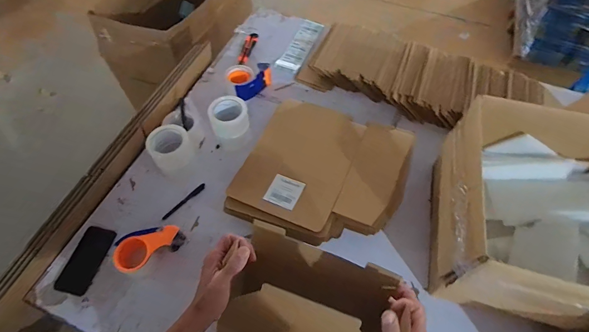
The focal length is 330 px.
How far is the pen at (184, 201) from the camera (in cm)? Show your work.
Opposite edges: (161, 220), (205, 184)
True span across the view ≈ 15.2 cm
Span in pixels = √((205 - 161)² + (220 - 184)²) = 57 px
Distance = focal length · true span / span in pixels = 330 · 15.2 / 57 = 88.0 cm
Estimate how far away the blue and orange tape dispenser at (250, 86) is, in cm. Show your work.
Opposite edges: (233, 93), (269, 65)
True span across the view ≈ 15.0 cm
Span in pixels = √((269 - 233)² + (93 - 65)²) = 46 px
Distance = focal length · true span / span in pixels = 330 · 15.0 / 46 = 107.6 cm
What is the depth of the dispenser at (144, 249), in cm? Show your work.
Opposite edges: (113, 265), (180, 229)
True span across the view ≈ 17.9 cm
Span in pixels = √((180 - 113)² + (265 - 229)²) = 76 px
Distance = focal length · true span / span in pixels = 330 · 17.9 / 76 = 77.7 cm
